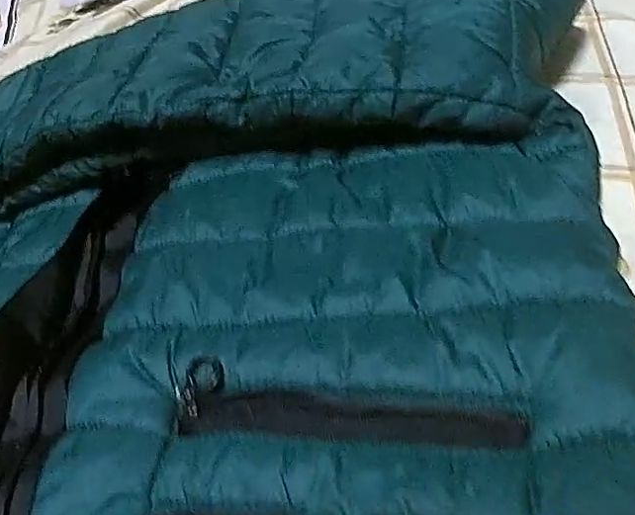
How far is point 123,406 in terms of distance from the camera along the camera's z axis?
200 mm

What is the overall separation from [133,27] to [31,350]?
24.0cm

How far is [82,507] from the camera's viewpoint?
171 millimetres

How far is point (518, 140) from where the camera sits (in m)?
0.257

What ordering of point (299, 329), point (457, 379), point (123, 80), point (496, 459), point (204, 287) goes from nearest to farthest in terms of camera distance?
point (496, 459) < point (457, 379) < point (299, 329) < point (204, 287) < point (123, 80)

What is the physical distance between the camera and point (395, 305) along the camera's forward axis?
0.199 meters

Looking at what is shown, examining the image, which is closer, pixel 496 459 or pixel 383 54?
pixel 496 459

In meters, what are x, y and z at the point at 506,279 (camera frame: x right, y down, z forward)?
(0.062, 0.006, 0.194)

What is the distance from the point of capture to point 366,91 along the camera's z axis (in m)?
0.260

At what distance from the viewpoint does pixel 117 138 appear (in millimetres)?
301

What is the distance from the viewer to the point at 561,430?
153 millimetres

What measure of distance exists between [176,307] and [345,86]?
118 mm

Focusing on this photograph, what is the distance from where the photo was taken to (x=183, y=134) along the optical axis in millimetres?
295

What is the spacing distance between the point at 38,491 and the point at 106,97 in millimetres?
200

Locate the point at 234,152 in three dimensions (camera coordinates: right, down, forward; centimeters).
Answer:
(-4.1, -5.3, 30.0)

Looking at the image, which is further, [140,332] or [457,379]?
[140,332]

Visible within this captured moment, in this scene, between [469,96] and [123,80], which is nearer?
[469,96]

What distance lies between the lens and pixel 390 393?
175mm

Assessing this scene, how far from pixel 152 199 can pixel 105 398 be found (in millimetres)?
120

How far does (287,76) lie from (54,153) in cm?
13.3

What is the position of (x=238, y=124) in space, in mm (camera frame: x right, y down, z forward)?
(-37, -63, 281)

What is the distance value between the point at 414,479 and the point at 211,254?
131 millimetres

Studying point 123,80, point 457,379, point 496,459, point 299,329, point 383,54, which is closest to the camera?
point 496,459
